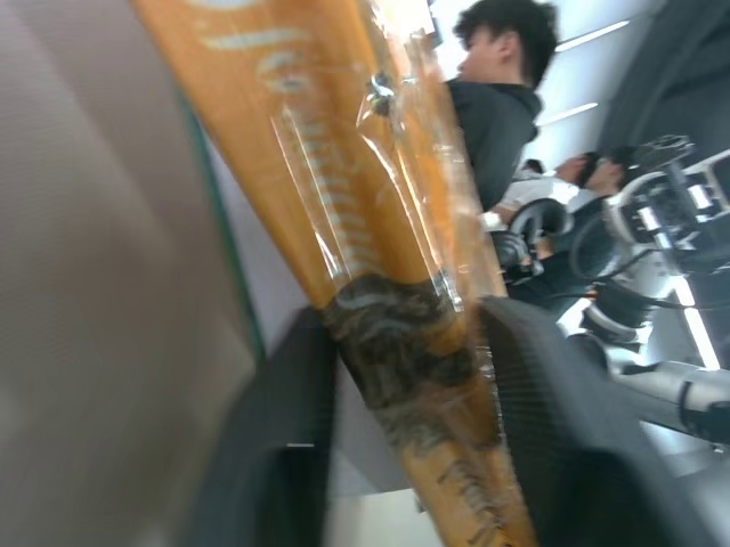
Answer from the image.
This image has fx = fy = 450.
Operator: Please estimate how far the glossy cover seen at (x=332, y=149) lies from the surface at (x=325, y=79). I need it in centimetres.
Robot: 1.0 centimeters
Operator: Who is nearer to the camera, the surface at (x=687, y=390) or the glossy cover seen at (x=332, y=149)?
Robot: The glossy cover seen at (x=332, y=149)
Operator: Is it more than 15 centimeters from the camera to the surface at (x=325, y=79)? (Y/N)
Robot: N
